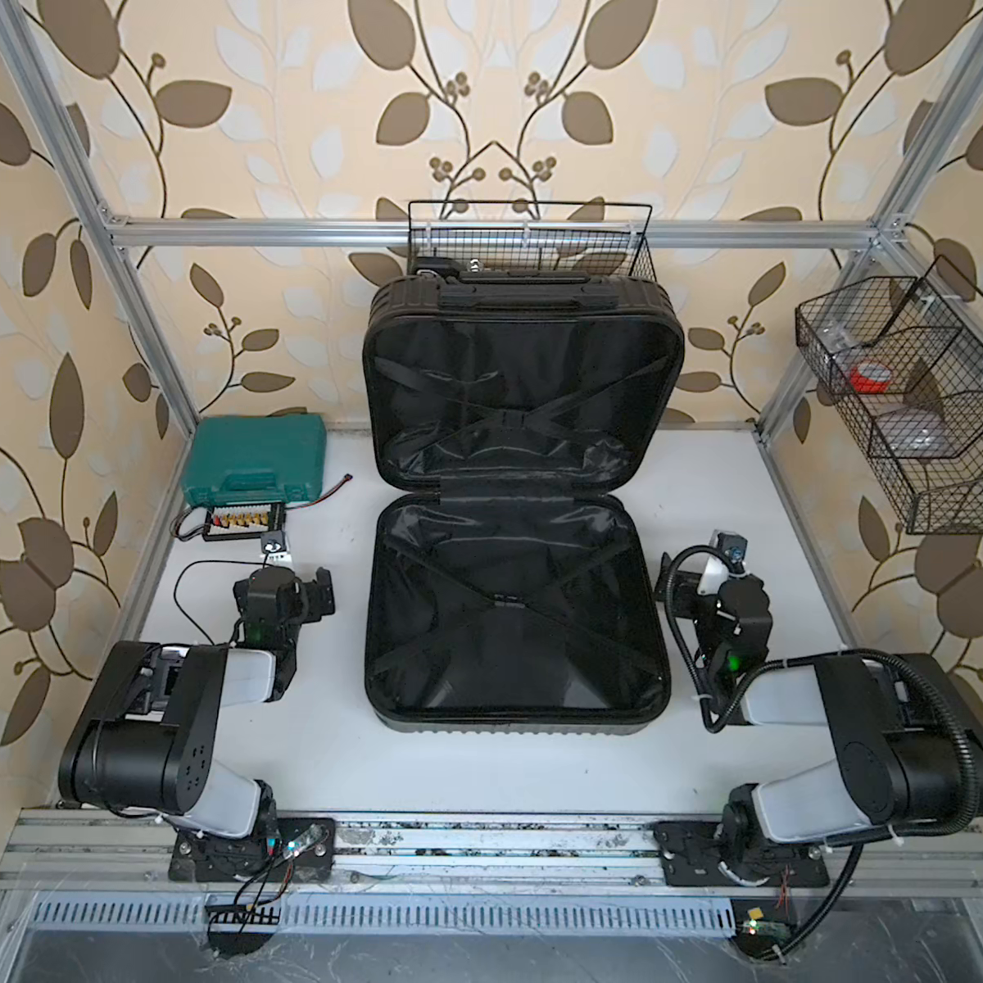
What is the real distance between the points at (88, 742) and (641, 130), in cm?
96.2
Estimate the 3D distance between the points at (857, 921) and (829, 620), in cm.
41.3
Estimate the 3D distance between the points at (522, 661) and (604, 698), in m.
0.128
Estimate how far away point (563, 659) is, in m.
0.897
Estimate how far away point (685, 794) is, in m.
0.810
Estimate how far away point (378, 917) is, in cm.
71.6
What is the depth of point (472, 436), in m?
1.020
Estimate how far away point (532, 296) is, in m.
0.738
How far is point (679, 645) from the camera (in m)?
0.736
